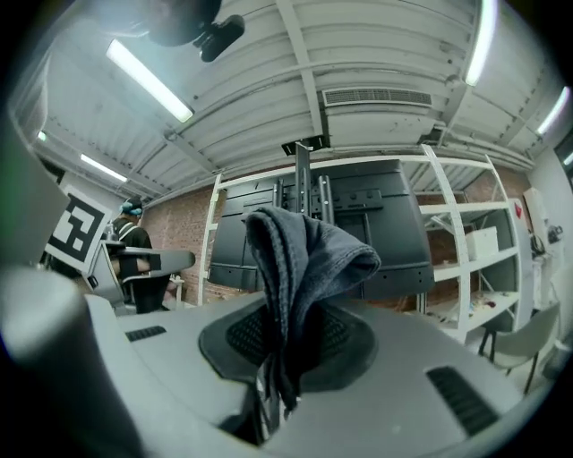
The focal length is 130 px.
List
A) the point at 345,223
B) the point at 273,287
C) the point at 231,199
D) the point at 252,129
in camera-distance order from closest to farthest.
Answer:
the point at 273,287
the point at 345,223
the point at 231,199
the point at 252,129

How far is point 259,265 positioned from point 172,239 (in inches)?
135.87

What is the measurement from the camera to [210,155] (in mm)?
2162

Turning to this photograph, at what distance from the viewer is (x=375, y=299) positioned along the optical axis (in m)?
0.414

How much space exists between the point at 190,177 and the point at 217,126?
5.585 feet

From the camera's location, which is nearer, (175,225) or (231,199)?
(231,199)

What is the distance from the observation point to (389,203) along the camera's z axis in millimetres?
535

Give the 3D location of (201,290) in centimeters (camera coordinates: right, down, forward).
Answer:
(-72.6, 53.6, 95.1)

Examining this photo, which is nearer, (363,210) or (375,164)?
(363,210)

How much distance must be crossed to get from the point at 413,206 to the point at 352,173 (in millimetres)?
344

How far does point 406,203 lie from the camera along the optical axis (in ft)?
1.661

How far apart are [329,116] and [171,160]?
3.028 meters

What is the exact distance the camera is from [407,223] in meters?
0.480

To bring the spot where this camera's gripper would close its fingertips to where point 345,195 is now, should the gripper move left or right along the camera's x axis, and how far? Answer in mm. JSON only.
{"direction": "right", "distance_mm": 236}

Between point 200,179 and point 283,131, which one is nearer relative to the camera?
point 283,131

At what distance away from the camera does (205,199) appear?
7.773 ft

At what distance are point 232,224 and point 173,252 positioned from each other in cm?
68.9

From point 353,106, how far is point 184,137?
8.170 feet

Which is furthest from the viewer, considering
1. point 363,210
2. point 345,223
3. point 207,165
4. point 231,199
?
point 207,165

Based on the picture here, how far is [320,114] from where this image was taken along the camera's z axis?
1307mm

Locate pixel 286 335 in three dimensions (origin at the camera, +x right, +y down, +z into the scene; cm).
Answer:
(-0.2, 7.5, 7.7)

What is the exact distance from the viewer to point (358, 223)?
556 millimetres

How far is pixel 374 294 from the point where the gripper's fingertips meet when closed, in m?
0.493

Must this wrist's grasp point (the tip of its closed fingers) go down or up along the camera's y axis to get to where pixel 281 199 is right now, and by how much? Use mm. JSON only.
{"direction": "up", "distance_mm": 175}

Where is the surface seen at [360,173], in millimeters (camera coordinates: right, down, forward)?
(376, -275, 644)

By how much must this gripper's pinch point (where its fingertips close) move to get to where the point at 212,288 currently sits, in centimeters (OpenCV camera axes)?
(-108.2, 83.8, 157.2)

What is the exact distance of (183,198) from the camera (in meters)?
2.714
